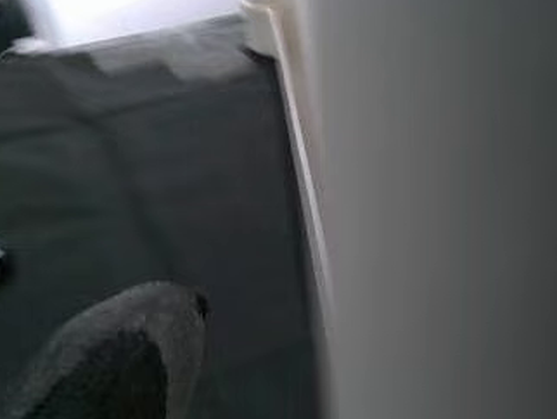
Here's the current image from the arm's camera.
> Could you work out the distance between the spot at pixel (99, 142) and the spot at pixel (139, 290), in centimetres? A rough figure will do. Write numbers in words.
Forty-nine centimetres.
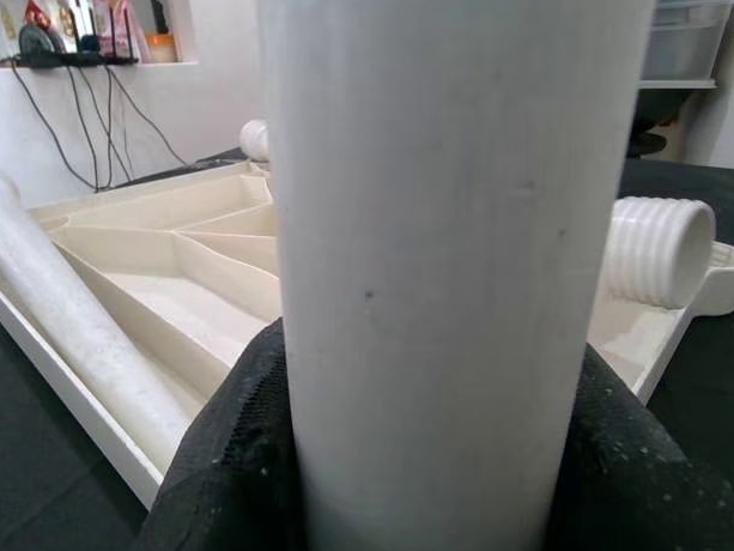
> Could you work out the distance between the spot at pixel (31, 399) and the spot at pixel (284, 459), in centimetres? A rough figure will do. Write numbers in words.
Twenty-four centimetres.
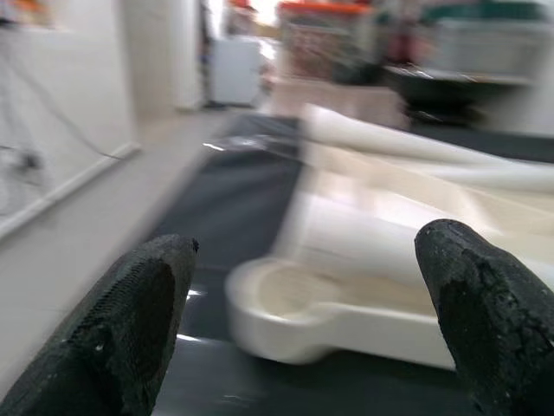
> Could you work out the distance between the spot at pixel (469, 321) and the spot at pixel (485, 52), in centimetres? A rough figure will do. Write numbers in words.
One hundred ten centimetres.
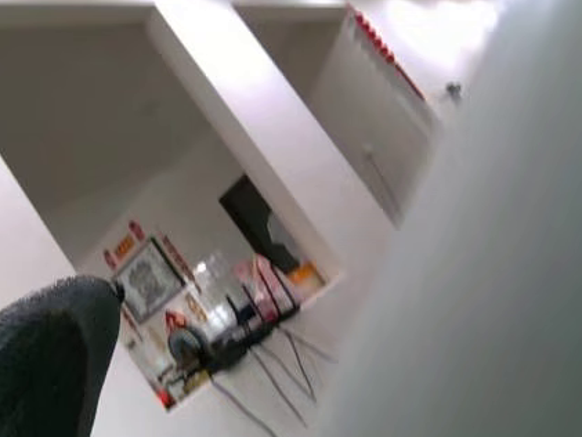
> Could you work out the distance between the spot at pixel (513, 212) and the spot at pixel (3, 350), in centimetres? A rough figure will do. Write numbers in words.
Ten centimetres.
